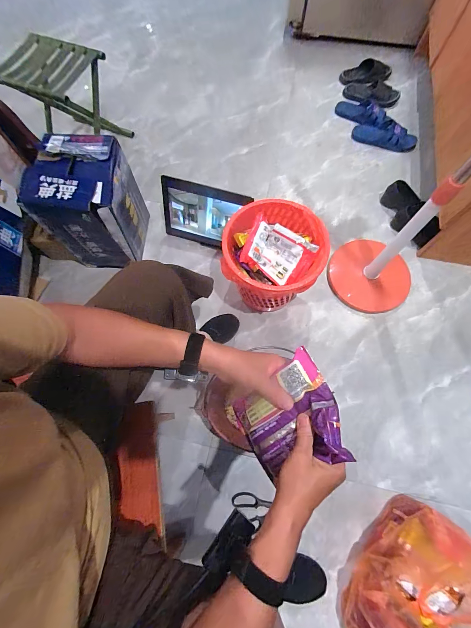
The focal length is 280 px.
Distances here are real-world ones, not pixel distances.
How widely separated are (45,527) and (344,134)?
5.194 feet

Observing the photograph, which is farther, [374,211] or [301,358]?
[374,211]

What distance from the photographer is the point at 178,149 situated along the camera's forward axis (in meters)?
1.226

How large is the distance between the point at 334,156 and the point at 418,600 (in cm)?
146.3

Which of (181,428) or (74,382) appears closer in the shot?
(74,382)

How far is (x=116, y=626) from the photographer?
34.4 cm

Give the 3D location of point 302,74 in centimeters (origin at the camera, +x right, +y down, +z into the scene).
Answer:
(34.6, -124.4, 144.5)

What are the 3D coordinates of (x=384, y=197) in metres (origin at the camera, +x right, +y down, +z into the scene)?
(0.588, -0.459, 1.097)

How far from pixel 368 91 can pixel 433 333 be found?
1226mm

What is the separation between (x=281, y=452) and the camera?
386 millimetres

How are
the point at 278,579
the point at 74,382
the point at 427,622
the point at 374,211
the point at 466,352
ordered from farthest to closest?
1. the point at 374,211
2. the point at 466,352
3. the point at 427,622
4. the point at 74,382
5. the point at 278,579

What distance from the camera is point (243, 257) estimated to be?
75.3 centimetres

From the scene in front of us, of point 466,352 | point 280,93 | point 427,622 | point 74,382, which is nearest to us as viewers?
point 74,382

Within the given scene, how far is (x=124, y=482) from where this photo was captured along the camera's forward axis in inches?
21.56

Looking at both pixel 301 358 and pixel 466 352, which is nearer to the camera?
pixel 301 358

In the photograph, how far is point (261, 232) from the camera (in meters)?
0.786

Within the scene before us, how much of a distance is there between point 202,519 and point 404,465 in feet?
1.913

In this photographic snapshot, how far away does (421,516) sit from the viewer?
2.206 ft

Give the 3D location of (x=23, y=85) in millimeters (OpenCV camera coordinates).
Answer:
(-725, -778, 949)

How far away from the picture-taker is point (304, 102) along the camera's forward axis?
1.354 m

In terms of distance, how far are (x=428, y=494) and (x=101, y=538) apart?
2.741 feet

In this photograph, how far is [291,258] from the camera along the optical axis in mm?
782

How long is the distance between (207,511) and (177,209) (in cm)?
93.2
